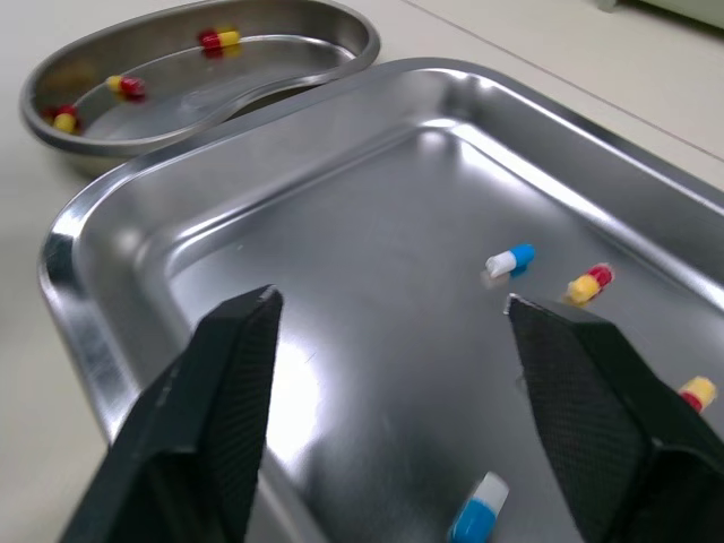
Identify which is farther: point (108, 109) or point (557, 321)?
point (108, 109)

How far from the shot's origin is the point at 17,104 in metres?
0.230

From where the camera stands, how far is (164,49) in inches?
10.02

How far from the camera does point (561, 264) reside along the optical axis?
17.8 centimetres

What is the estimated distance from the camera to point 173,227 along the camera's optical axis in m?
0.169

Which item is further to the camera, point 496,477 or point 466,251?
point 466,251

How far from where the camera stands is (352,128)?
20.5cm

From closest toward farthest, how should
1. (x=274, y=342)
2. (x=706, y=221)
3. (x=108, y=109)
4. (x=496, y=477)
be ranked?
(x=274, y=342), (x=496, y=477), (x=706, y=221), (x=108, y=109)

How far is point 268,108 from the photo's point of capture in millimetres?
189

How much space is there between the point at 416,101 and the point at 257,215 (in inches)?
3.92

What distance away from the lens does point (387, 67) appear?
0.208 meters

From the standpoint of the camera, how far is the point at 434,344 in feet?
0.499

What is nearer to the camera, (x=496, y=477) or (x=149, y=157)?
(x=496, y=477)

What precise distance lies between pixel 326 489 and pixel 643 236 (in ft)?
0.531

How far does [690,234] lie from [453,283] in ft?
0.320

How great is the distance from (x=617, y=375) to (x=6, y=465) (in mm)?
152

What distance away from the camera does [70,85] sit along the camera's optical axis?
8.68 inches

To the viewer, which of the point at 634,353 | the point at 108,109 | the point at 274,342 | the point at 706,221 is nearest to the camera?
the point at 634,353

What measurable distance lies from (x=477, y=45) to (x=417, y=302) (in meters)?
0.213

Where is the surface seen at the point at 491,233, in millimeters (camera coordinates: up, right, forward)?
(17, 56, 188)

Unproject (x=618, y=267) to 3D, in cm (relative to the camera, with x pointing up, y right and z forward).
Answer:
(0.3, 10.5, 17.8)

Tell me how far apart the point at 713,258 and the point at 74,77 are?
1.001 feet

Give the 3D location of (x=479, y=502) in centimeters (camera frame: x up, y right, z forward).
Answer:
(-6.1, 3.1, 11.6)
